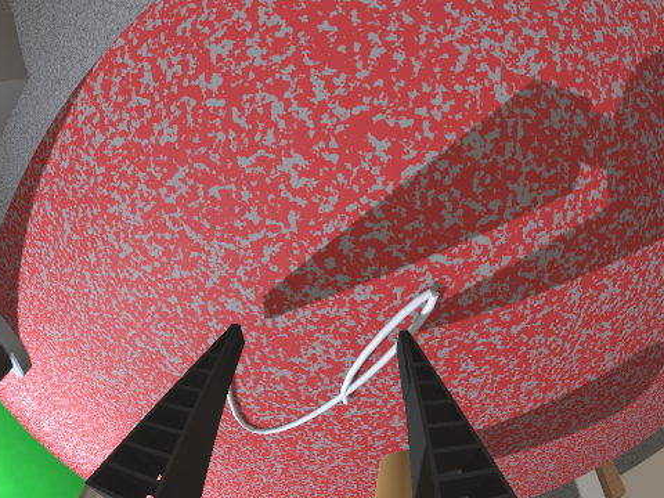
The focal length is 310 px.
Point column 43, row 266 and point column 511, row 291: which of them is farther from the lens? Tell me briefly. point column 43, row 266
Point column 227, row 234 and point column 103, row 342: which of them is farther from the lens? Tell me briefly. point column 103, row 342
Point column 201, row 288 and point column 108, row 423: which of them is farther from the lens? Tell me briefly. point column 108, row 423
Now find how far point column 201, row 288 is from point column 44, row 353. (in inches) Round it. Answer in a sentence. They're about 10 in apart.
